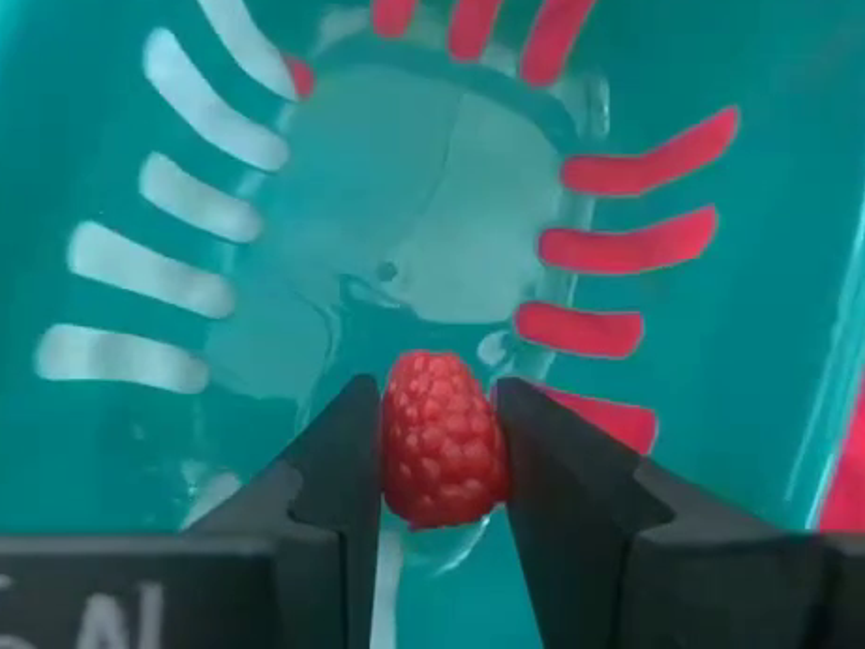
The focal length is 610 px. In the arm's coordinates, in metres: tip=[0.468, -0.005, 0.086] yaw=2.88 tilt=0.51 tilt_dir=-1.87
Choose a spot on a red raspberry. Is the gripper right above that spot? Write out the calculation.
Red raspberry: at (440, 439)
Spot straight below the gripper: (426, 411)
Offset right in the image ≈ 0.001 m
Offset up in the image ≈ -0.004 m
Image right, in the arm's axes = (cos(yaw), sin(yaw)) = (cos(2.88), sin(2.88)) = (-0.966, 0.259)
Image up, in the arm's axes = (-sin(yaw), cos(yaw)) = (-0.259, -0.966)
Move = offset right × image right + offset up × image up = 0.001 × (-0.966, 0.259) + (-0.004) × (-0.259, -0.966) = (0.000, 0.004) m
New position = tip + move = (0.468, -0.005) + (0.000, 0.004) = (0.468, -0.001) m
Length of the move = √(0.000² + 0.004²) = 0.004 m
Lined up (within 0.02 m)? 0.004 < 0.02, so yes
